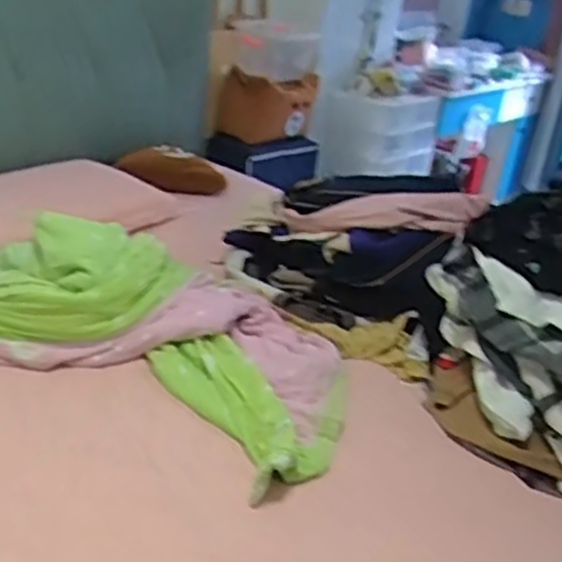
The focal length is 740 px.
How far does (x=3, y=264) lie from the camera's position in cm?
171.7

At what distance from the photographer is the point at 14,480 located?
3.762ft

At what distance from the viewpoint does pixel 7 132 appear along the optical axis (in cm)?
217.5

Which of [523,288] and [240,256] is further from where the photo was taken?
[240,256]

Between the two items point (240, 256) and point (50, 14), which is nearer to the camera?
point (240, 256)

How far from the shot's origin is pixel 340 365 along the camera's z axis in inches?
62.48

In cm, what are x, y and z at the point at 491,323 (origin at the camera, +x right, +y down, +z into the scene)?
(40.6, 8.2, 144.2)

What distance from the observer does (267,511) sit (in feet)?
4.004

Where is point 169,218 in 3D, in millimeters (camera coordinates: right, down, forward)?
(-324, -181, 2122)

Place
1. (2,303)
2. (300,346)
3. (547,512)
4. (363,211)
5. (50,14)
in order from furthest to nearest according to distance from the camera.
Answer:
(50,14) > (363,211) > (300,346) > (2,303) > (547,512)

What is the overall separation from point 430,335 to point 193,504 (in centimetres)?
71.2

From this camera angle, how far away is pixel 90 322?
1.495 meters

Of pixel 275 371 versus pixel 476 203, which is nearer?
pixel 275 371

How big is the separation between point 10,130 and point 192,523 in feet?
4.887

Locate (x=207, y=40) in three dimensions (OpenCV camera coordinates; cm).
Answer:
(-26.5, -86.1, 264.1)

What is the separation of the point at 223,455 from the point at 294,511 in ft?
0.544

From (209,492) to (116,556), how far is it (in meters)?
0.218

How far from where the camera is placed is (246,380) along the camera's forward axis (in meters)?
1.456

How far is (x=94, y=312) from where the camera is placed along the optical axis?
58.86 inches

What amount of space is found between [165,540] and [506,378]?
2.337 feet

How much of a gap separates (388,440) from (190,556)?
1.670 ft

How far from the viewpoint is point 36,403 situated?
134.4cm

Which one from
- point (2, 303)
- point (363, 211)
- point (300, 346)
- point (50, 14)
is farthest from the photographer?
point (50, 14)
